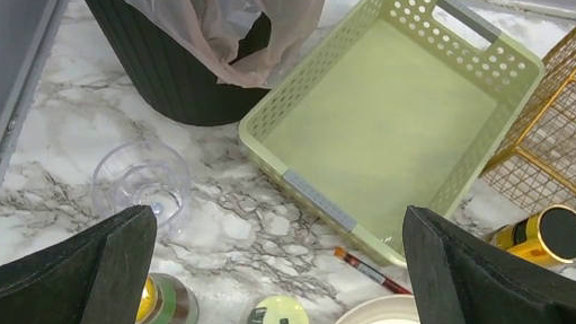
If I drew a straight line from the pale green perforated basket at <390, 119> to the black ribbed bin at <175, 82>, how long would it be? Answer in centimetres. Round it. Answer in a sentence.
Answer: The distance from the pale green perforated basket at <390, 119> to the black ribbed bin at <175, 82> is 26 centimetres.
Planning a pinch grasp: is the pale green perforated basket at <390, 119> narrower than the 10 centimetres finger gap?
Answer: No.
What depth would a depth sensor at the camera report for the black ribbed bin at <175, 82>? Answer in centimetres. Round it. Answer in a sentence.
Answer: In this image, the depth of the black ribbed bin at <175, 82> is roughly 41 centimetres.
